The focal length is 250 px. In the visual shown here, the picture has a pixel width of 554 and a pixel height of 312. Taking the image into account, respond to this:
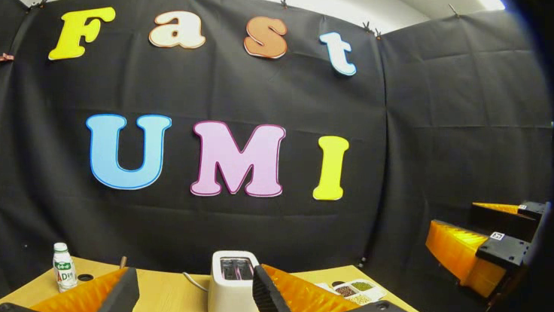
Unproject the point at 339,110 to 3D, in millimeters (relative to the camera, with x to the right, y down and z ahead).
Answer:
(284, -220, 1027)

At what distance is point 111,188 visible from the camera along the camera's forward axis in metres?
0.710

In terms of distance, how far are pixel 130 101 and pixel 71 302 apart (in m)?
0.897

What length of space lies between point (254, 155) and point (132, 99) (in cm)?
52.1

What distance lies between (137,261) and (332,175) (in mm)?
867

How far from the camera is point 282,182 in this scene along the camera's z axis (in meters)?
0.917

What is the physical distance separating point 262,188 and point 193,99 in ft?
1.492

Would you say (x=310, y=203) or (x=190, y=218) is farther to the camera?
(x=310, y=203)

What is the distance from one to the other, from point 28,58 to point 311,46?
136.9 cm

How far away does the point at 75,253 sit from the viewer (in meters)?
0.623

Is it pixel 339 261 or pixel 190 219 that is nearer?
pixel 190 219

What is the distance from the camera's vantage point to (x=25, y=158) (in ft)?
1.859

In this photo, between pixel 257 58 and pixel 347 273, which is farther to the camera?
pixel 257 58

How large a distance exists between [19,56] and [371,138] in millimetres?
1780

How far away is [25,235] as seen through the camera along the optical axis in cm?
51.0

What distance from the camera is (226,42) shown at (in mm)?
899

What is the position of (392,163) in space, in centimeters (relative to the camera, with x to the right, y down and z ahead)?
(56.6, 3.4, 106.6)

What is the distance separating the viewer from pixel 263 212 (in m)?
0.886

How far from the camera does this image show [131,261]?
70.8cm

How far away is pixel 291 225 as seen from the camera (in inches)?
36.08

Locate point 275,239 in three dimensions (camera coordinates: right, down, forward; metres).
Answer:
(0.013, 0.362, 0.894)
